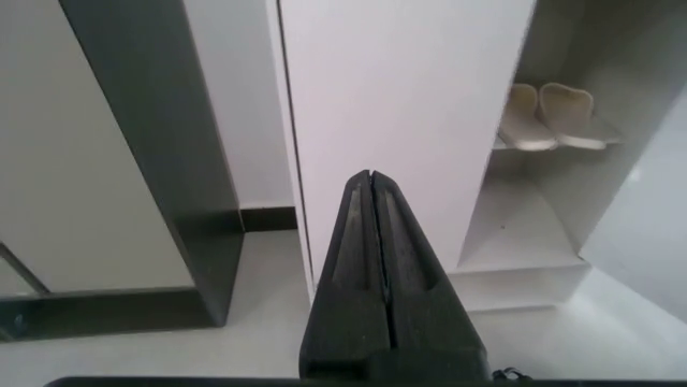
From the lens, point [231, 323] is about 0.649 meters away.
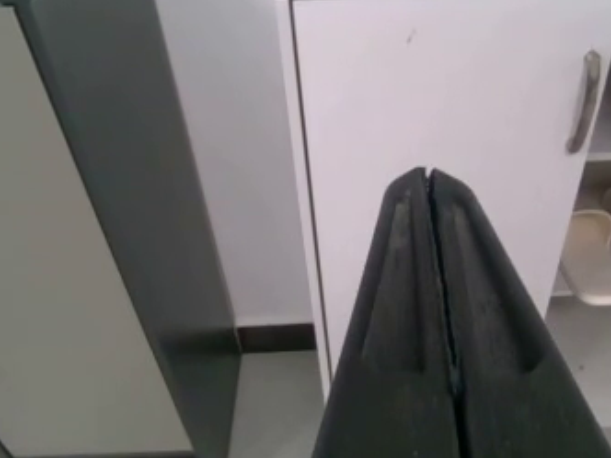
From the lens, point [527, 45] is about 0.403 meters away.
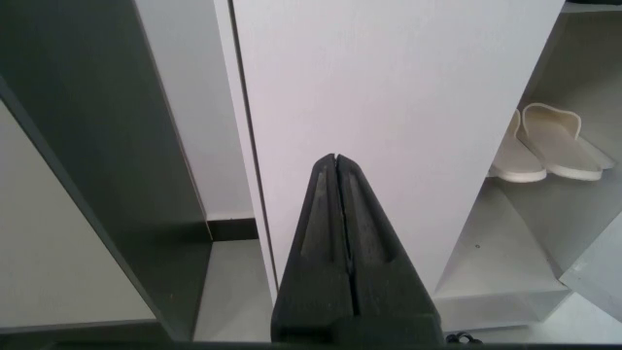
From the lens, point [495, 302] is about 0.543 meters away.
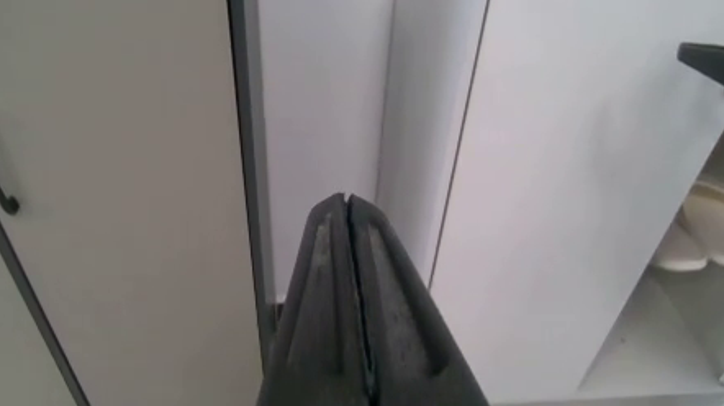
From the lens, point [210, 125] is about 0.405 meters away.
